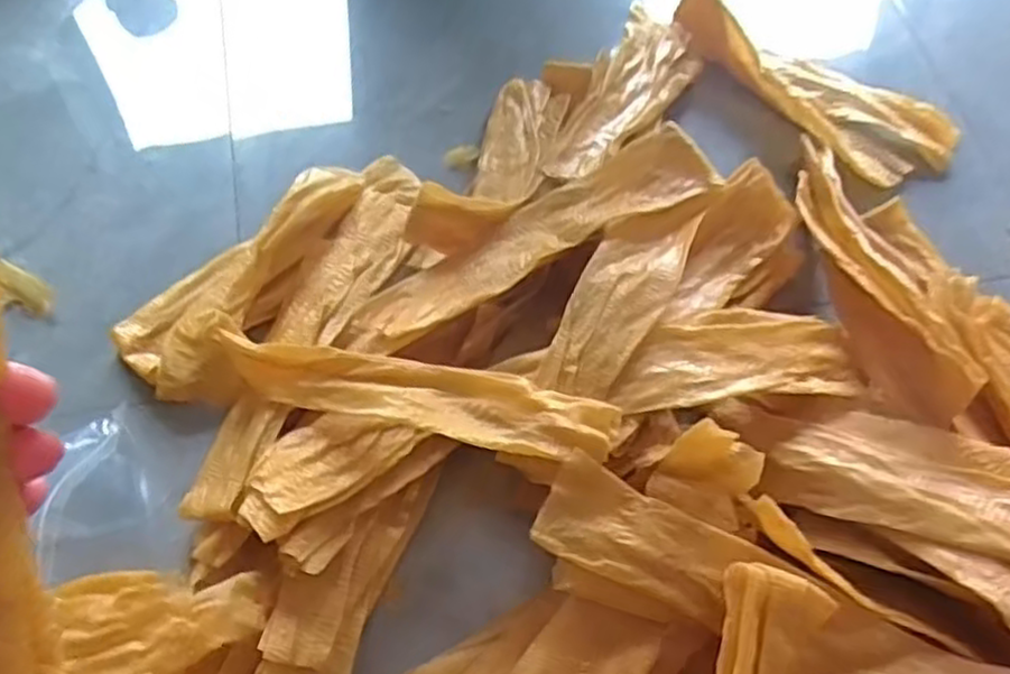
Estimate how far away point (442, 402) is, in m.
0.618
